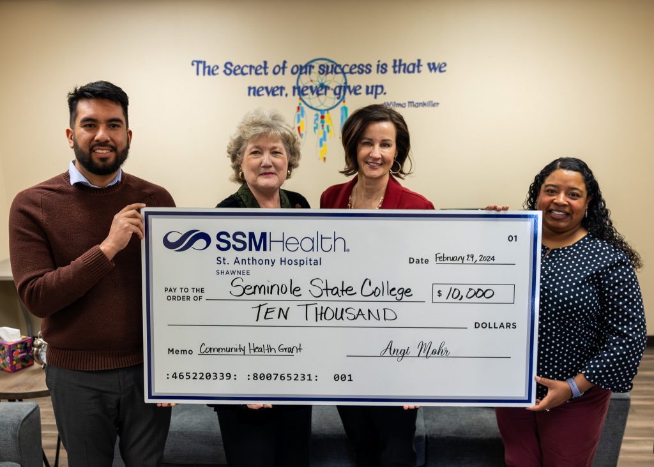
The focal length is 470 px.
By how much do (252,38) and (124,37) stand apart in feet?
3.46

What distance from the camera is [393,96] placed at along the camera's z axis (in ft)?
12.5

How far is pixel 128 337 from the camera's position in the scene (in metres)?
1.41

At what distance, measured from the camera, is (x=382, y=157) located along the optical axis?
1.59 meters

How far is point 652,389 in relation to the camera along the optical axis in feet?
10.6

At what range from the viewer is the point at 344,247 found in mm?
1437

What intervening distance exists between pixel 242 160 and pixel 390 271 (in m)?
0.59

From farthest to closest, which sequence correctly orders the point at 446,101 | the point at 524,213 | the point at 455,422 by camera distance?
the point at 446,101, the point at 455,422, the point at 524,213

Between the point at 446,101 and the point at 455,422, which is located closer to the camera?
the point at 455,422

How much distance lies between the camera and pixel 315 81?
3.83 meters

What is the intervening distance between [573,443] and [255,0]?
3645mm

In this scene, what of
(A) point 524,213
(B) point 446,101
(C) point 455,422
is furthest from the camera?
(B) point 446,101

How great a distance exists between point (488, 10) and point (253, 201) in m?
3.10

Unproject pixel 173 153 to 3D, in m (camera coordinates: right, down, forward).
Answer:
(-1.30, -0.68, 3.98)

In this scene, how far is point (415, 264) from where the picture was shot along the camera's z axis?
1432 millimetres

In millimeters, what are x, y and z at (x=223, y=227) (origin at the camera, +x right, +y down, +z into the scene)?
(-315, -18, 1431)

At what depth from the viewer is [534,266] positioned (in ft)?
4.59

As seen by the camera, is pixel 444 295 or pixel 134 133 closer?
pixel 444 295

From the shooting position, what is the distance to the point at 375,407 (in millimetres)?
1544

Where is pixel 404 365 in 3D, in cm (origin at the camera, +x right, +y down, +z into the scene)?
(24, 41, 147)

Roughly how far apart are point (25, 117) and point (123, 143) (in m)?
3.27

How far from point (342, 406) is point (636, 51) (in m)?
3.76

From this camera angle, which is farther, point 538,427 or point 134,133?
point 134,133
